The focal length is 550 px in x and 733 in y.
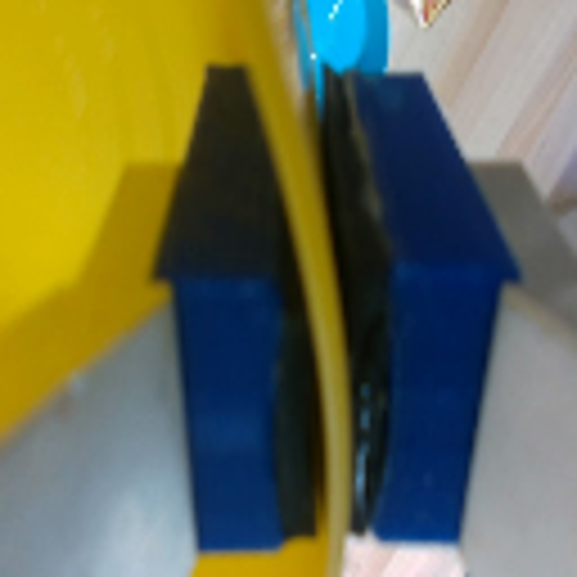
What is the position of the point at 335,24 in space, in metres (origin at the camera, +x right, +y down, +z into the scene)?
(0.045, -0.189, 0.538)

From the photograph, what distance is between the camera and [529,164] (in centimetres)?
62.2

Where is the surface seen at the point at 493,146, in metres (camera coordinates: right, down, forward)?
(0.222, -0.114, 0.609)

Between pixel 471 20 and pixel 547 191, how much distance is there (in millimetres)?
180

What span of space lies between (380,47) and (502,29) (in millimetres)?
136

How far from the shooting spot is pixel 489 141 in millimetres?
606

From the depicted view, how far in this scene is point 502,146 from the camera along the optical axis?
24.04 inches

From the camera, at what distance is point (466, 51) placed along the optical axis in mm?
569

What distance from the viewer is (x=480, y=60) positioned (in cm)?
57.4

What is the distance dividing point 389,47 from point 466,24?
0.078 metres

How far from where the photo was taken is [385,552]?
0.819 metres

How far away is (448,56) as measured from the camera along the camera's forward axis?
56.8 cm

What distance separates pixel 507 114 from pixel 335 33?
20.1 cm

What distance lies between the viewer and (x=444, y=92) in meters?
0.581

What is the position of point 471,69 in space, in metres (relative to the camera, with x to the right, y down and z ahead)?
(0.186, -0.167, 0.576)

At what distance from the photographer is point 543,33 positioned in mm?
573
